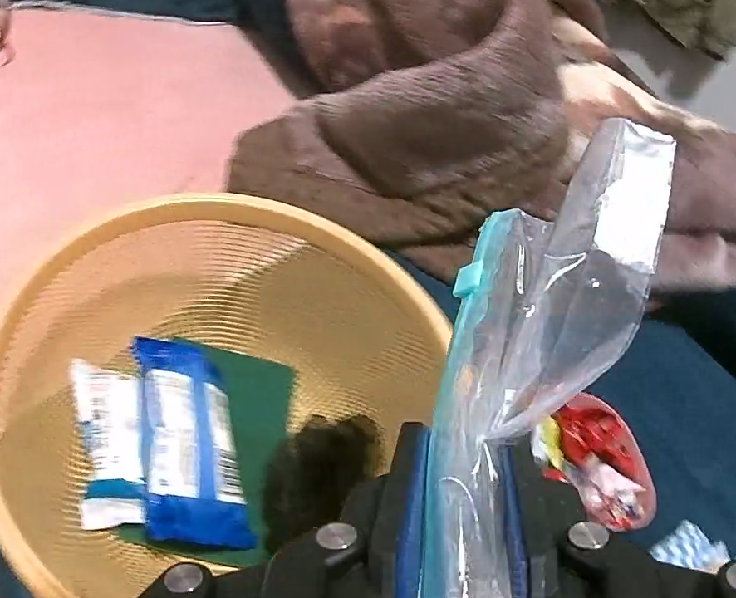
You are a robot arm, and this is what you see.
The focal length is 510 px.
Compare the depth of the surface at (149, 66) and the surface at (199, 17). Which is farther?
surface at (199, 17)
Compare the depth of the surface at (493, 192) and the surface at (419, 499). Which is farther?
surface at (493, 192)
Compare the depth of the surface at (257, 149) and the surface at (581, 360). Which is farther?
surface at (257, 149)
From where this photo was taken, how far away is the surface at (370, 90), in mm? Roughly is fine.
445
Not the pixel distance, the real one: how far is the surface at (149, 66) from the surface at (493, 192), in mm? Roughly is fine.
465
